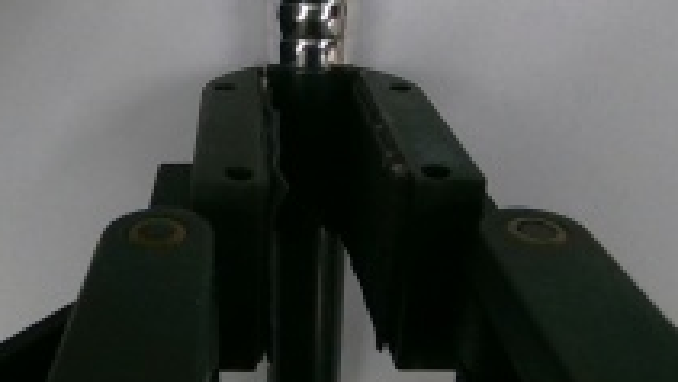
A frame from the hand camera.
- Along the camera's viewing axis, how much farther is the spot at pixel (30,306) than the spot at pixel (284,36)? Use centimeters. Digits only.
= 2.8
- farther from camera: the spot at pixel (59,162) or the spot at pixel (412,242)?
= spot at pixel (59,162)
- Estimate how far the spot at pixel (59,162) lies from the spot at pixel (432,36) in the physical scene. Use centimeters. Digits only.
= 5.9
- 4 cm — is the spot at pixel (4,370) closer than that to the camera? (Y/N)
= N.
